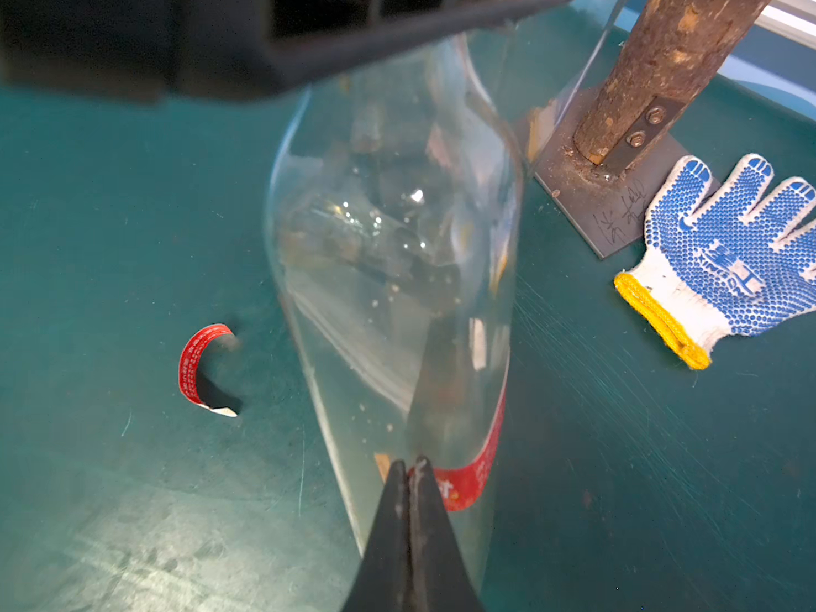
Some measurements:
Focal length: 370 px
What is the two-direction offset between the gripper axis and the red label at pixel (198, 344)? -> Left by 13.4 cm, down by 5.8 cm
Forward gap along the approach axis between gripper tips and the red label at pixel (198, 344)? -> Approximately 13.2 cm
